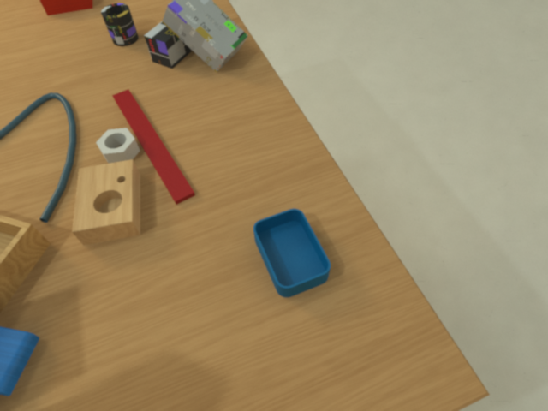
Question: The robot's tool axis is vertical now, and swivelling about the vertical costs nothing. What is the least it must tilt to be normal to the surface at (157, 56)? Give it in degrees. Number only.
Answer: 90

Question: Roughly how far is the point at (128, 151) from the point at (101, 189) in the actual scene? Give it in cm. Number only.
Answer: 5

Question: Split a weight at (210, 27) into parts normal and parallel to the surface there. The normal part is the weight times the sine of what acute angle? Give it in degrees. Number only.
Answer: 56

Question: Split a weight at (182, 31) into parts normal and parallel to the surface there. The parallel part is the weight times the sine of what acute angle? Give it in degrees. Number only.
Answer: 90

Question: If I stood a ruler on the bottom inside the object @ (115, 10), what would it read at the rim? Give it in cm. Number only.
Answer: 3

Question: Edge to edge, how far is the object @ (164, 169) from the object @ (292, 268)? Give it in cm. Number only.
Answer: 7

